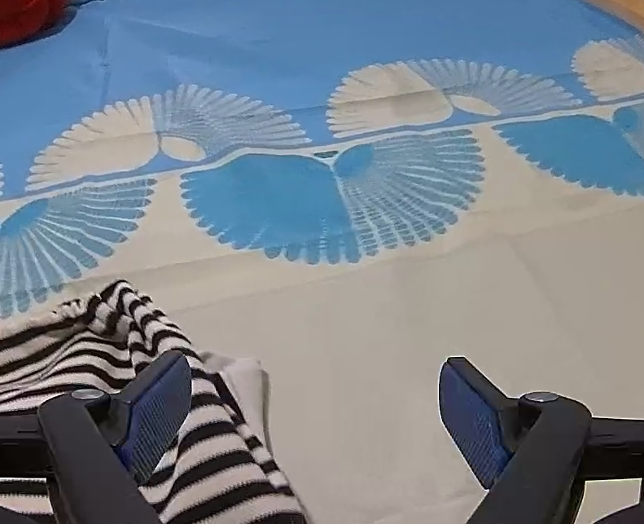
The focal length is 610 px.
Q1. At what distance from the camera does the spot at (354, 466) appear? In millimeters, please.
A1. 311 millimeters.

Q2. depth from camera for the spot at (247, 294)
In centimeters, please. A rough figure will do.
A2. 41 centimeters.

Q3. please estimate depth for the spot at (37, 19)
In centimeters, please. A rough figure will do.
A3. 83 centimeters.

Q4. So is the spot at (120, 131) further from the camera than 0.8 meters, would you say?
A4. No.

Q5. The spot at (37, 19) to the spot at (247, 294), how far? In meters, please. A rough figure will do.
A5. 0.70 meters.

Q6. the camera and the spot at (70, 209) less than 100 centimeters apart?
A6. Yes.

